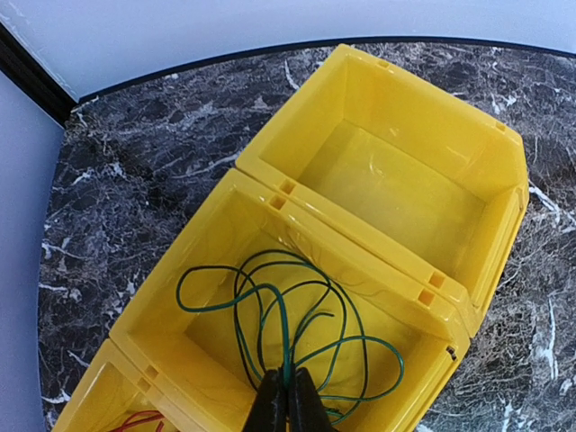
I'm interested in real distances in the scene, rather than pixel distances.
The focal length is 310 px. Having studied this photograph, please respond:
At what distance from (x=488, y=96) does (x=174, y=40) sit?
34.9 cm

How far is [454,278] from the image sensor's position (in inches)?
7.83

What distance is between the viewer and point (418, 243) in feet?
0.71

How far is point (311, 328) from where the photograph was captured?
205mm

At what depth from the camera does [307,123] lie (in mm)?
197

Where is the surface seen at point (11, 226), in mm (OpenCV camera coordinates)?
(-314, 11, 265)

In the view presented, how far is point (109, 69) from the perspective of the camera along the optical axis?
1.048ft

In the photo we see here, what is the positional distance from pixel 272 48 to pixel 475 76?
0.23 meters

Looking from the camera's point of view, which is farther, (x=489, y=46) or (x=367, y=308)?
(x=489, y=46)

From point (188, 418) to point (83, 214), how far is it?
23.1cm

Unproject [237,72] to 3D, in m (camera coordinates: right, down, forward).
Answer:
(-0.045, -0.151, 0.296)

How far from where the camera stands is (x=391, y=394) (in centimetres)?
16.9

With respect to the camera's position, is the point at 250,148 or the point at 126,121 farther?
the point at 126,121

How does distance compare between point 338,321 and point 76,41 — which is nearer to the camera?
point 338,321

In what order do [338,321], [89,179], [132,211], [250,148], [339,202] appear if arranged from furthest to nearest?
[89,179] > [132,211] > [339,202] > [338,321] > [250,148]

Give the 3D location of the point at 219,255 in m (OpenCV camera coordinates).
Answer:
(-0.039, 0.024, 0.193)

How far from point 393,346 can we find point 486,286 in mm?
75

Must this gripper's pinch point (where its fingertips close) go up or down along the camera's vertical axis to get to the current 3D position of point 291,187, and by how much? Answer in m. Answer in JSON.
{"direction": "up", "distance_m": 0.069}

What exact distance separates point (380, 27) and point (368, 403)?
0.38 metres

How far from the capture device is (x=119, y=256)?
0.808 ft

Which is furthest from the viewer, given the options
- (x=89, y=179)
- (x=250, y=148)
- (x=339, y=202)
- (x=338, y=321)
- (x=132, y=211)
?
(x=89, y=179)

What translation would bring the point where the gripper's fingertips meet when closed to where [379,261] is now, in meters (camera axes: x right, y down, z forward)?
(0.045, -0.033, 0.049)

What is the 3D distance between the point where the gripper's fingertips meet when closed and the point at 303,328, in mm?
115

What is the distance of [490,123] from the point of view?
6.22 inches

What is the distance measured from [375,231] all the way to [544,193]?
21.2 cm

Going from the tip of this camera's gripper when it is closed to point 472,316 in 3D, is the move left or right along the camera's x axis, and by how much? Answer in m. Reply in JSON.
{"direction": "right", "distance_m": 0.109}

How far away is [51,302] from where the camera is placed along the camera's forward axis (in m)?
0.24
